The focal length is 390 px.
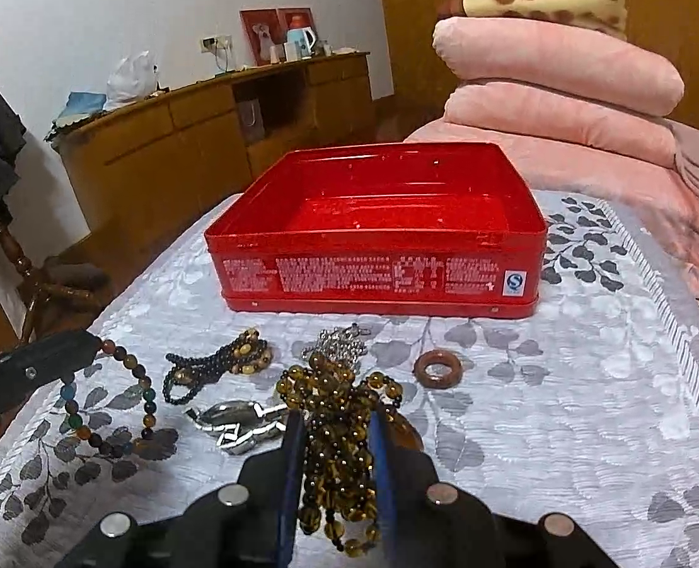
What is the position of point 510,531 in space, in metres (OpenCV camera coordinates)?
(0.034, 0.050, 0.064)

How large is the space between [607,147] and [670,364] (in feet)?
2.589

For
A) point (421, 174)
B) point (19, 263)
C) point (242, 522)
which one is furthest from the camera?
point (19, 263)

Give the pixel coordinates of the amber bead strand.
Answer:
(336, 457)

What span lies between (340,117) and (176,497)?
8.645 ft

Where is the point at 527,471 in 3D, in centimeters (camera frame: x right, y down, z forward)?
(9.1, 9.1, 16.3)

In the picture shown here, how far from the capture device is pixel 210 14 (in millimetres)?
1867

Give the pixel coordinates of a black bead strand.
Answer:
[217,359]

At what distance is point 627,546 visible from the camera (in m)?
0.114

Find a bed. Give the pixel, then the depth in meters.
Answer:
(557, 432), 0.178 meters

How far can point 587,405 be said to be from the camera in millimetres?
188

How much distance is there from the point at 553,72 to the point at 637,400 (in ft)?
2.776

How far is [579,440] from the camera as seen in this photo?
0.559 ft

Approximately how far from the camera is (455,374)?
217 mm

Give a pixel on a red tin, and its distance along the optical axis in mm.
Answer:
(381,274), 259 mm

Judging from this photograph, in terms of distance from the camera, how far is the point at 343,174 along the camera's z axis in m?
0.454

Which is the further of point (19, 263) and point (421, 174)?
point (19, 263)

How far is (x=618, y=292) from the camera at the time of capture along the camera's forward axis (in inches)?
10.52

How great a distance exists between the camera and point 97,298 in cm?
136.4

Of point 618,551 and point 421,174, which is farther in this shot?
point 421,174

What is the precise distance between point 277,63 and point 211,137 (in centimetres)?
63.9
